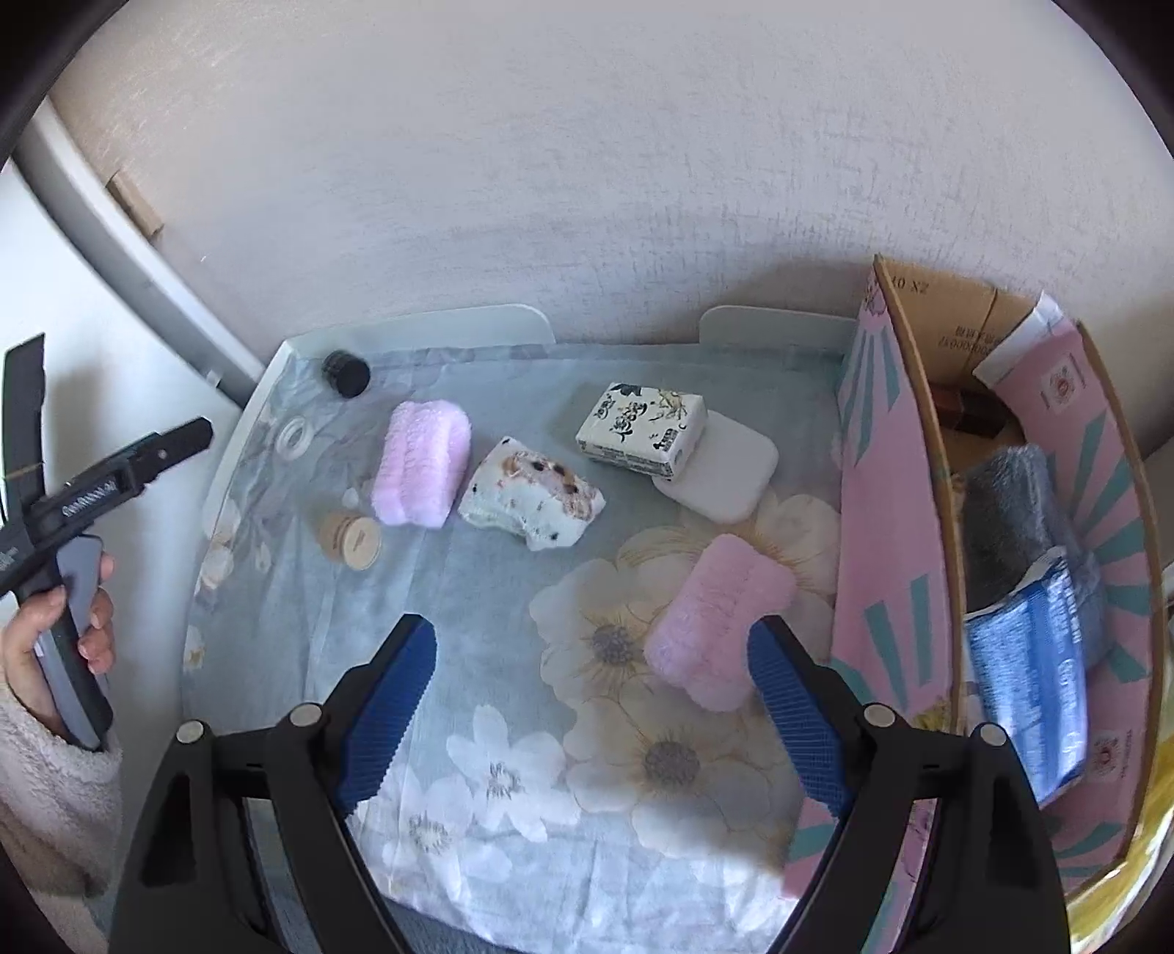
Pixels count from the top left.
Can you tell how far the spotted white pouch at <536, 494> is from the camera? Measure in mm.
Approx. 228 mm

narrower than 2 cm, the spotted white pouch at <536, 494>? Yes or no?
No

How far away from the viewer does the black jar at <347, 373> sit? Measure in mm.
Approx. 318 mm

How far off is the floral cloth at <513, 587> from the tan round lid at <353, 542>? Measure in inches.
Approx. 4.1 in

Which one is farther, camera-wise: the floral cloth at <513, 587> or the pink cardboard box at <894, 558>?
The floral cloth

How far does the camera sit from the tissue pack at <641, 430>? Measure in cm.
Approx. 23.1 cm

